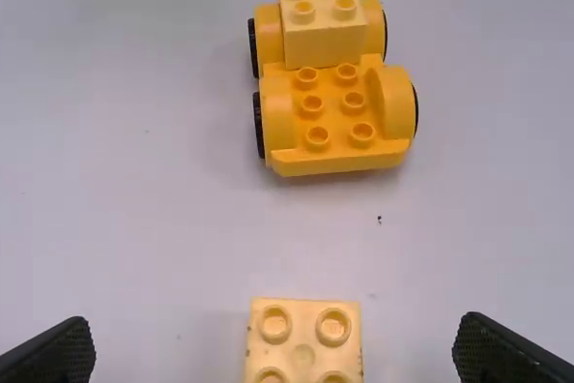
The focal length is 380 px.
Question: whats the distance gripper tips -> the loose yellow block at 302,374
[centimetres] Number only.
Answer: 1.4

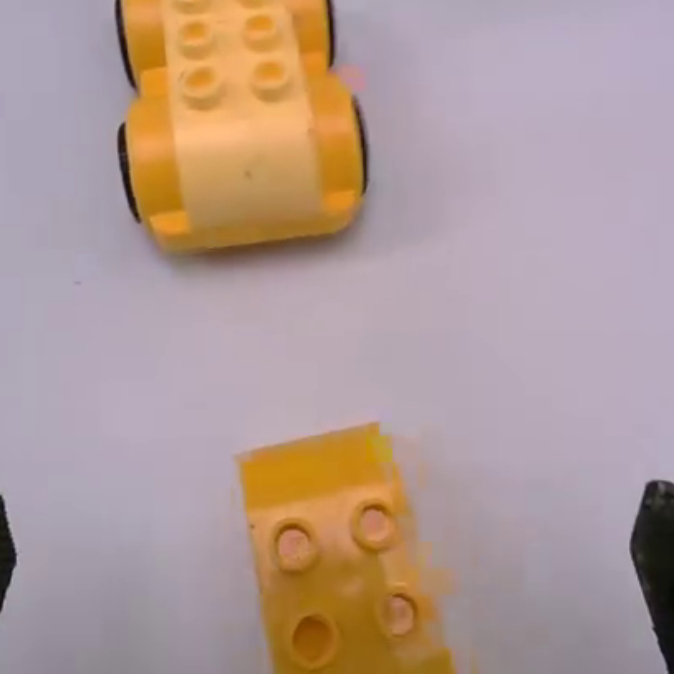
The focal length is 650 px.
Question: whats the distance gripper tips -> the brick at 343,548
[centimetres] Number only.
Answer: 2.5

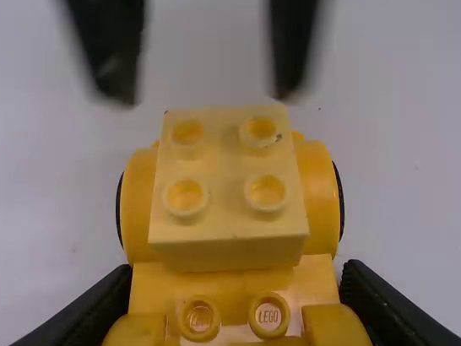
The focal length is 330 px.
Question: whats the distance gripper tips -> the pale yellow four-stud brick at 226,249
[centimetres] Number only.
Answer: 3.1

